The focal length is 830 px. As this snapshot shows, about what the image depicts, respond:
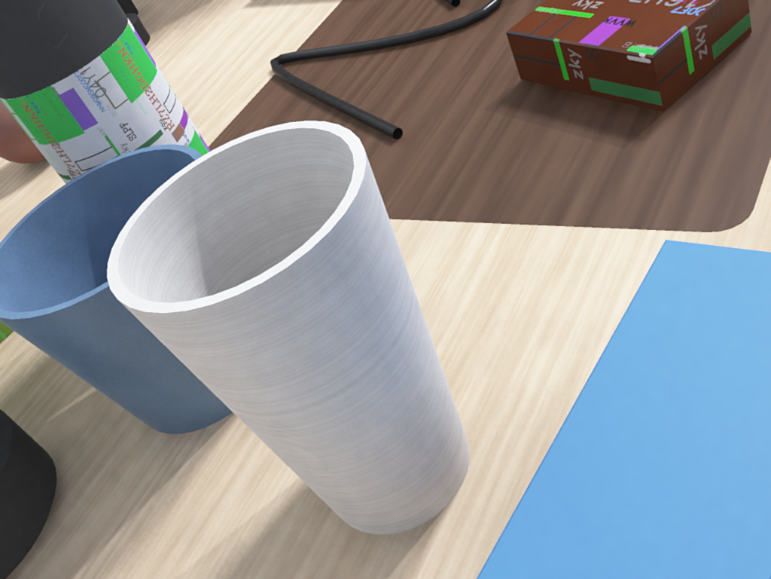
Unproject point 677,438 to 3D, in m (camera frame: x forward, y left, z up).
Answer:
(0.189, -0.066, -0.034)

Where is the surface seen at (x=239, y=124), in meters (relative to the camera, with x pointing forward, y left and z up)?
(0.502, 0.088, 0.099)

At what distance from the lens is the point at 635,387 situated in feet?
0.667

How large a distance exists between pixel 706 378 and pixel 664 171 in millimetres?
146

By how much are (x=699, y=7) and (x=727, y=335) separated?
196mm

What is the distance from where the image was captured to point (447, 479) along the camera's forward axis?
24.7cm

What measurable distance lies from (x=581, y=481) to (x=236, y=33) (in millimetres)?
512

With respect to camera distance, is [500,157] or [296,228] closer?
[296,228]

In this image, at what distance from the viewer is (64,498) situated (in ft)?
1.049

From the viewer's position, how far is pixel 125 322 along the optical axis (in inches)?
10.60

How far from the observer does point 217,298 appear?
0.176 m

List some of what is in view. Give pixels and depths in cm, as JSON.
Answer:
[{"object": "cup", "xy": [303, 322], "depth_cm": 18.5}]

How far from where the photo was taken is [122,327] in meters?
0.270

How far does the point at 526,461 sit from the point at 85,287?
0.624ft

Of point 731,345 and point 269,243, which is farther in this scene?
point 269,243

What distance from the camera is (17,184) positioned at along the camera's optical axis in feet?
1.867

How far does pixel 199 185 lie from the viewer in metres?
0.228

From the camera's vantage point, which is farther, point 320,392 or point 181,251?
point 181,251
